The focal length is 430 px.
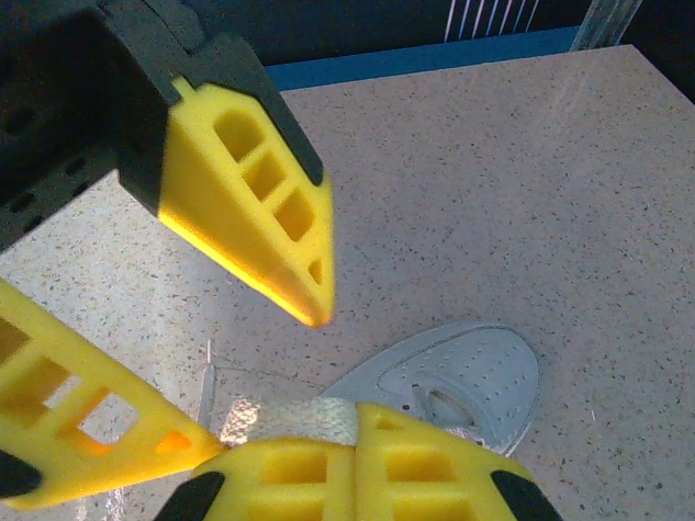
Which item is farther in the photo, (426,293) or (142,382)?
(426,293)

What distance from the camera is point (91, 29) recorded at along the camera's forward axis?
0.266 ft

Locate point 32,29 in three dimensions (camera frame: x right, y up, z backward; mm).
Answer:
(-54, 40, -74)

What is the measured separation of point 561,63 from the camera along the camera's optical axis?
0.50 m

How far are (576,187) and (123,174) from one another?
38.8 centimetres

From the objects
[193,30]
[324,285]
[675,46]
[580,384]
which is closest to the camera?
[193,30]

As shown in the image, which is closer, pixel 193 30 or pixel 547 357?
pixel 193 30

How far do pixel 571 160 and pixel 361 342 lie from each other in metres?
0.28

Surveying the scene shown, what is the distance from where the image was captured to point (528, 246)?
357 mm

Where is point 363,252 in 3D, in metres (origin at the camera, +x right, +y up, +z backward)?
(0.013, 0.006, -0.350)

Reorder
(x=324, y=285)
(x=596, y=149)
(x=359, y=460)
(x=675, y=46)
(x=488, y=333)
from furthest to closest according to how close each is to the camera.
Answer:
(x=675, y=46) → (x=596, y=149) → (x=488, y=333) → (x=324, y=285) → (x=359, y=460)

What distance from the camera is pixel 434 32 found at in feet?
1.69

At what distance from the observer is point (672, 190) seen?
1.291 feet

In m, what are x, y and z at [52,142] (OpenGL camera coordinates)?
(-0.066, 0.027, -0.096)

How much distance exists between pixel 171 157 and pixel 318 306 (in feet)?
0.16

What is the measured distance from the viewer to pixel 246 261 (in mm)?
116

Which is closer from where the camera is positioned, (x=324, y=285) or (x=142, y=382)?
(x=142, y=382)

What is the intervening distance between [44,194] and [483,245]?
313mm

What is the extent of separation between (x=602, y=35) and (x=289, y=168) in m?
0.61

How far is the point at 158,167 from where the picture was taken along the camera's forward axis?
0.11 meters

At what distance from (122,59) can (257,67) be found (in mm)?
28

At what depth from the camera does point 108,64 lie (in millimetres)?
88

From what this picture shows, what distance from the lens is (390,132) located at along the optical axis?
0.43m
